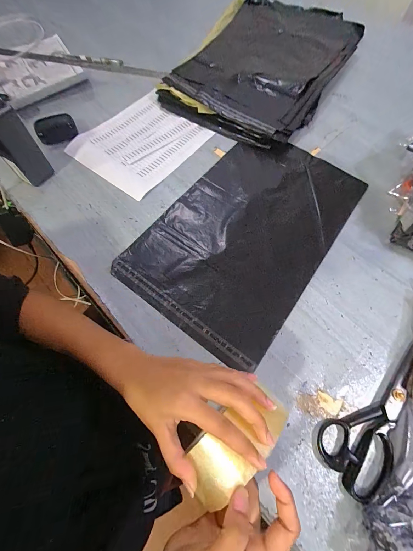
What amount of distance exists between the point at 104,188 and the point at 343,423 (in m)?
0.543

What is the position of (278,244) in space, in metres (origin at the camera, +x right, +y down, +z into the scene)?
(0.125, -0.053, 0.426)

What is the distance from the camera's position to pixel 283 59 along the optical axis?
0.654 m

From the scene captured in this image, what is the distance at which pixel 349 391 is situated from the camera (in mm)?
340

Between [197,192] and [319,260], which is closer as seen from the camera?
[319,260]

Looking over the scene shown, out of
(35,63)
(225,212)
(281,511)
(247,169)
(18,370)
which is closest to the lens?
(281,511)

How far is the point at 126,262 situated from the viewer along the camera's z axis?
1.356 feet

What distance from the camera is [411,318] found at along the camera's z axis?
0.385m

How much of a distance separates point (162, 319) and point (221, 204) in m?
0.242

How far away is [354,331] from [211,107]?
52.7 centimetres

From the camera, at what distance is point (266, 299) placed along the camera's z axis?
39.2 cm

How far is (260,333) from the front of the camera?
1.213 ft

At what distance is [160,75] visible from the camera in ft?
2.039

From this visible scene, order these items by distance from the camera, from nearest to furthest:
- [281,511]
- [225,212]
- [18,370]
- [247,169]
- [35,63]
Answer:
[281,511]
[18,370]
[225,212]
[247,169]
[35,63]

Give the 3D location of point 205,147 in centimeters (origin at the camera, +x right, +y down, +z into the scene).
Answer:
(-0.3, -27.5, 53.2)

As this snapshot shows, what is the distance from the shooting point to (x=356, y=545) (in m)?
0.267

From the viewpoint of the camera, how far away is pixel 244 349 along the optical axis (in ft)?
1.176

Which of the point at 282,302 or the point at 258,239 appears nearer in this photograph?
the point at 282,302

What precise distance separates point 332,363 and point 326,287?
0.118 metres

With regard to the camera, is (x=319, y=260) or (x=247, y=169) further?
(x=247, y=169)

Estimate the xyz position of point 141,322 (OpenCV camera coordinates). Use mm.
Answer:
(-97, 70, 370)

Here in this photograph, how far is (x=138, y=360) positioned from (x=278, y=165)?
47.3 centimetres

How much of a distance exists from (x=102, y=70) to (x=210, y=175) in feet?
1.565
